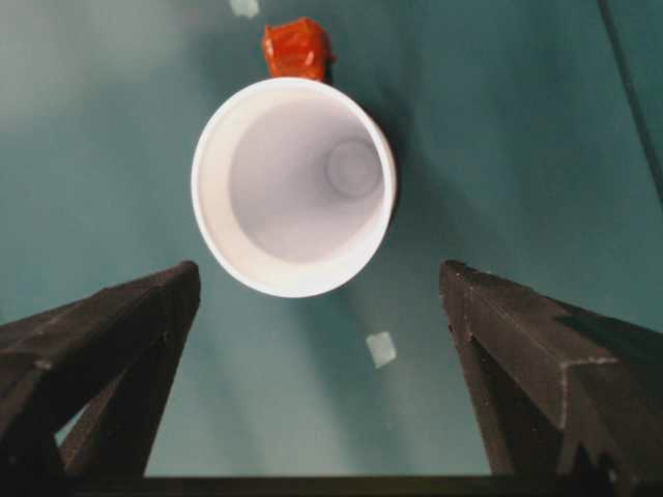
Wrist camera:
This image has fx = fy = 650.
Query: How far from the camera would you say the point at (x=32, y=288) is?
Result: about 35 cm
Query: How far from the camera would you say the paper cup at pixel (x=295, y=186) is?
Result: about 30 cm
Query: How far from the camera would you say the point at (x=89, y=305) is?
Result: about 9 cm
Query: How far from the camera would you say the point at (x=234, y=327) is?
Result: about 34 cm
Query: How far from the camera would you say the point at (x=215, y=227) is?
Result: about 26 cm
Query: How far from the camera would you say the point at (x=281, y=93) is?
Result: about 24 cm
